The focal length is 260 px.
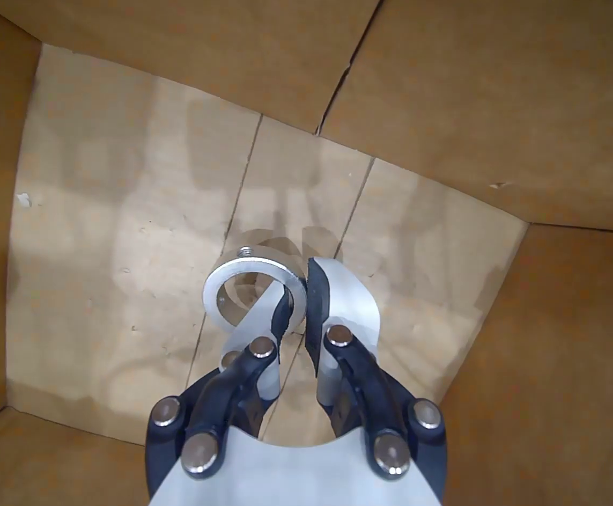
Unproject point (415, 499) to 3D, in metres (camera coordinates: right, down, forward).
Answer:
(0.024, 0.054, 0.052)

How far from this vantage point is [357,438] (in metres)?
0.06

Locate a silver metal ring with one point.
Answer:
[242,269]

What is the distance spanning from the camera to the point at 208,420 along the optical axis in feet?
0.21

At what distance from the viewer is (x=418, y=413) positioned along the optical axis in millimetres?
67

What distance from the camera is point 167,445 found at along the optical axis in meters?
0.06

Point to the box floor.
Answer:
(104, 240)

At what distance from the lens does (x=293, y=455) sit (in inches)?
2.28

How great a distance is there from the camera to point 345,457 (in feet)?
0.19

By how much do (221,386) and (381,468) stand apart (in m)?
0.04

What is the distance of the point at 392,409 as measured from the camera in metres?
0.07

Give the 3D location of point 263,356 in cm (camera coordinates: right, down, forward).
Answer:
(-1.4, 3.3, 7.8)

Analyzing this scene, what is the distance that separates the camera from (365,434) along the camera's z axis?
62mm

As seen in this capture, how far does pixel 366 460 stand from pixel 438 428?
21mm

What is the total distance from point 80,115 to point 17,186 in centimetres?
5.6
